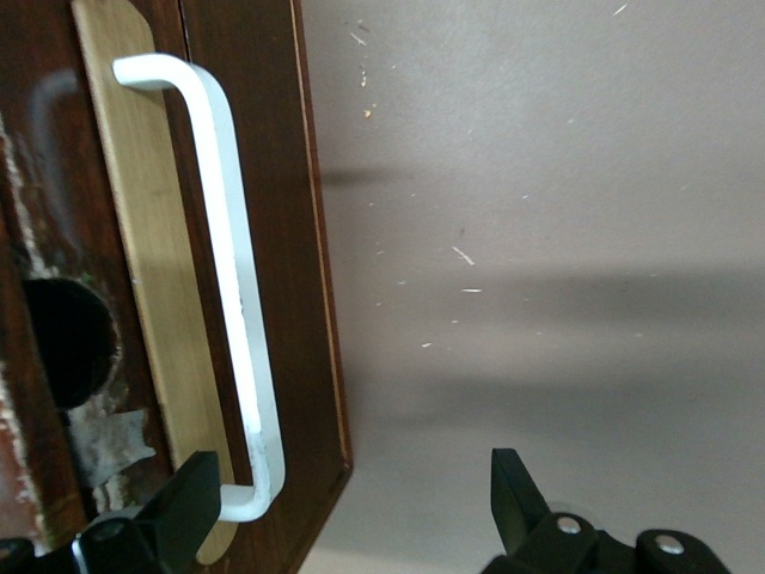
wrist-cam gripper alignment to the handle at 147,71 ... Left: 61mm; up: 130mm.
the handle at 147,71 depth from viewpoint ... 138mm.
